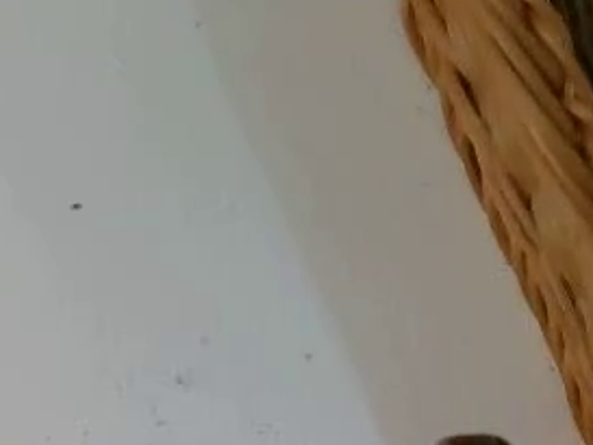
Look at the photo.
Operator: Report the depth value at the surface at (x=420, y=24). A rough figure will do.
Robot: Approx. 11 in.
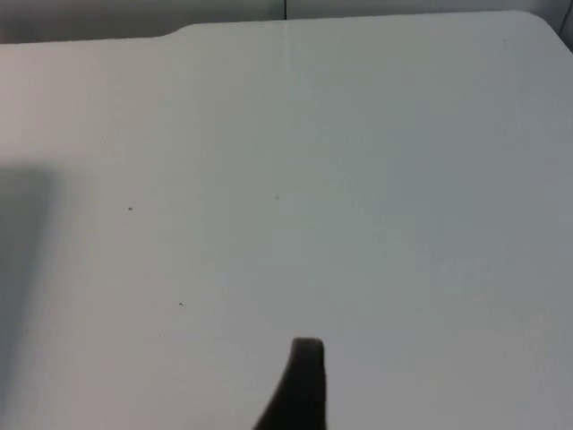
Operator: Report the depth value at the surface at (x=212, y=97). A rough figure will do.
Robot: Approx. 25 in.
